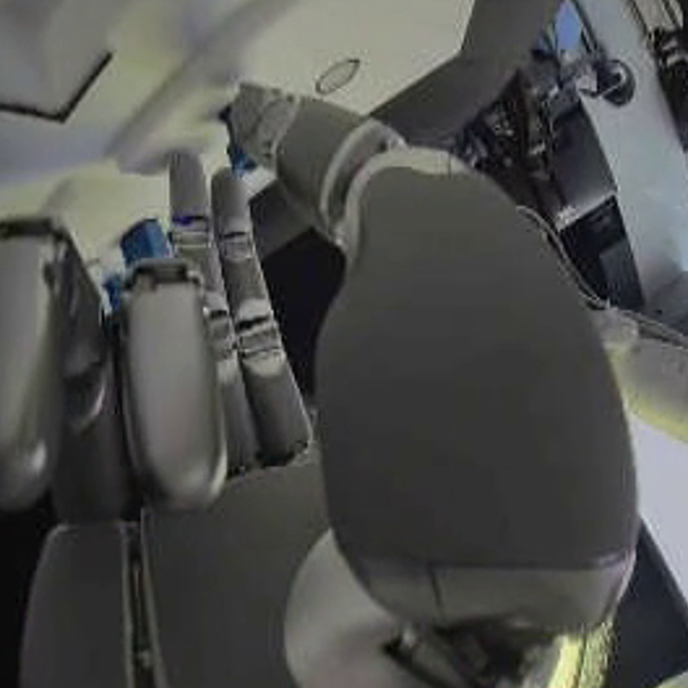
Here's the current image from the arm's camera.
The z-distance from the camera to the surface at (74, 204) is 10.6 centimeters.
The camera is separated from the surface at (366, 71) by 15.2 centimeters.
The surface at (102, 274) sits 19.2 centimeters from the camera.
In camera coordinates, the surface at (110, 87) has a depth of 7.1 centimeters.
